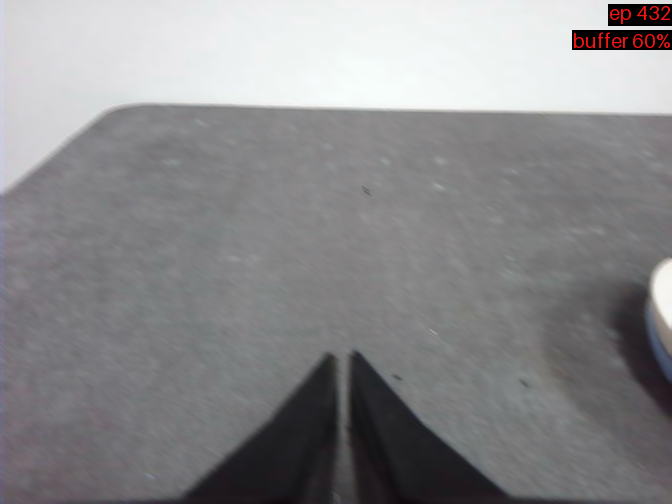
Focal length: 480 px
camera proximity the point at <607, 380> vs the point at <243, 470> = point at <243, 470>
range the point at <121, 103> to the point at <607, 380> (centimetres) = 69
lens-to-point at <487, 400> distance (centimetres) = 26
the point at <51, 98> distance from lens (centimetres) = 68
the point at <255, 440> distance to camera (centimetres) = 8
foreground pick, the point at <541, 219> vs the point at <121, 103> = point at <541, 219>
